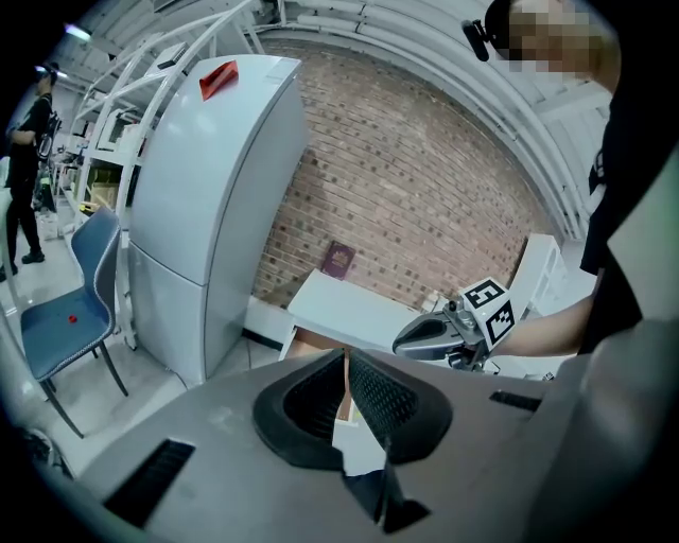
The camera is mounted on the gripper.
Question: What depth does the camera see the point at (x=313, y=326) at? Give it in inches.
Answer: 21.9in

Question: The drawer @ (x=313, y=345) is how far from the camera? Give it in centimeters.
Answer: 67.1cm

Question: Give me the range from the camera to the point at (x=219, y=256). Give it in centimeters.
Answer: 50.5cm

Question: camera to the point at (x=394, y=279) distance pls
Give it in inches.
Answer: 43.9in

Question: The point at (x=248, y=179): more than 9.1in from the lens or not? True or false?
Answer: true

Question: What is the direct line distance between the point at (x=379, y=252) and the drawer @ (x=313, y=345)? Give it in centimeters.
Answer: 70.6cm

